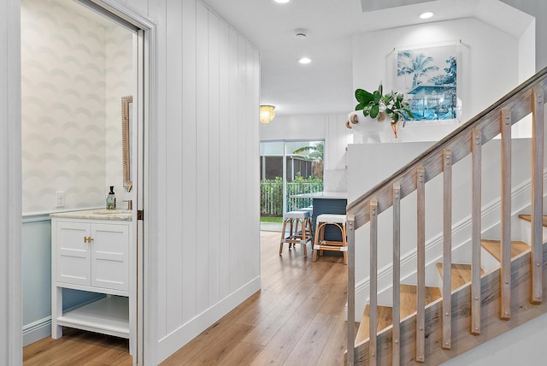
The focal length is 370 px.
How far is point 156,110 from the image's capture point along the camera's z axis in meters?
2.28

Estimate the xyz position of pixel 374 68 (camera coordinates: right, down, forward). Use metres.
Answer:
(0.95, -1.07, 3.44)

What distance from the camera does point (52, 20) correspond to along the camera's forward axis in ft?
9.10

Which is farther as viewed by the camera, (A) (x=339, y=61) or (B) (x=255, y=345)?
(A) (x=339, y=61)

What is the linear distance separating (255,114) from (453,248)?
2224mm

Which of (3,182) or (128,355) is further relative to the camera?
(128,355)

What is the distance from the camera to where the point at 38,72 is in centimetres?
270

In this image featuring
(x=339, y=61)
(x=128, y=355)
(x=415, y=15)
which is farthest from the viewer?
(x=339, y=61)

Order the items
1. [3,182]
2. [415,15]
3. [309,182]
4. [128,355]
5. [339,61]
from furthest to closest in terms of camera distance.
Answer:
[309,182] > [339,61] > [415,15] > [128,355] > [3,182]

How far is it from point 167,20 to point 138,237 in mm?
1402

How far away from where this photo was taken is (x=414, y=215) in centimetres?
261

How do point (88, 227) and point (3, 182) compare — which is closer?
point (3, 182)

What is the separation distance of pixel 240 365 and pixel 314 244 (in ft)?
10.3

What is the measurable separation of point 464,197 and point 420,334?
4.00ft

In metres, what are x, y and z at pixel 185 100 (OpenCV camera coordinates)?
(-0.62, -0.58, 2.58)

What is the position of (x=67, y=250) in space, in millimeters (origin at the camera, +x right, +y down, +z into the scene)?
(-1471, 478, 2605)

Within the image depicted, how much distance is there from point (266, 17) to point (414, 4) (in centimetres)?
119

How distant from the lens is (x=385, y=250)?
8.91 ft

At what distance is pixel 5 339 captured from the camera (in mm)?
1468

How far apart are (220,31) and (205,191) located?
53.1 inches

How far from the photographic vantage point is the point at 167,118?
7.80ft

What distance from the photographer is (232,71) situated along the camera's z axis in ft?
10.8

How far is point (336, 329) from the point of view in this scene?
278 cm
